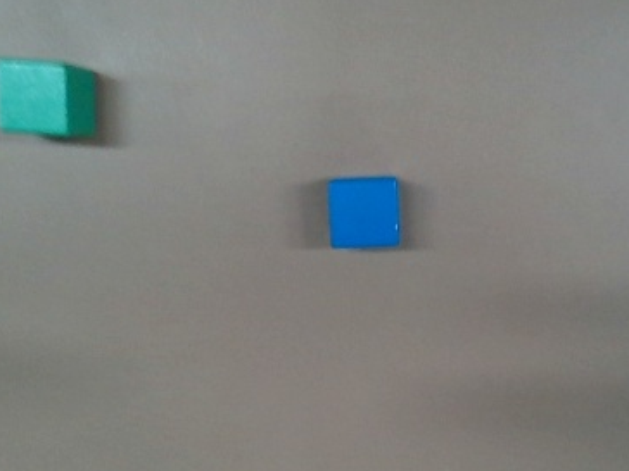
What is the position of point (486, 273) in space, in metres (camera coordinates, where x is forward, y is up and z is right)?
(0.531, -0.031, 0.139)

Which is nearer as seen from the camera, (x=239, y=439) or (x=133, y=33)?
(x=133, y=33)

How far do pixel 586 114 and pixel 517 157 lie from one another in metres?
0.062

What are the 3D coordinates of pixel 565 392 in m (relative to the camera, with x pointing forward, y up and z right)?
(0.539, -0.132, 0.212)

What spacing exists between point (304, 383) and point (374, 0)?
0.306m

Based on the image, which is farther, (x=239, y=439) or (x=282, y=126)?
(x=239, y=439)

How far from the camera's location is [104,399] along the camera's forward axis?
569 millimetres

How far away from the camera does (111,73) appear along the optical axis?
1.749ft

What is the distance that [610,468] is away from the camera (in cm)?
54.4

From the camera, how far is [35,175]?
0.548 metres

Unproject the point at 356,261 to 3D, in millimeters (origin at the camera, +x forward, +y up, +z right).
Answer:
(538, -21, 35)

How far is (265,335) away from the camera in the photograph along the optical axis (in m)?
0.552

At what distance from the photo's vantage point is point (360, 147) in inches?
20.69

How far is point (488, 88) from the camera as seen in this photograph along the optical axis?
51.2cm

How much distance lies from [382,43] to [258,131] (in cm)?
11.5

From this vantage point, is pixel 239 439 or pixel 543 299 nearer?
pixel 543 299

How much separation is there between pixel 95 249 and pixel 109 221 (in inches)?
1.01

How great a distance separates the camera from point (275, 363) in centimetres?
55.4

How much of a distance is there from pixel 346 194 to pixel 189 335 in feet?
0.605

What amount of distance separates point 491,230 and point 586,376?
150mm

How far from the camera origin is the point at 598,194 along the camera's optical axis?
51.6 centimetres
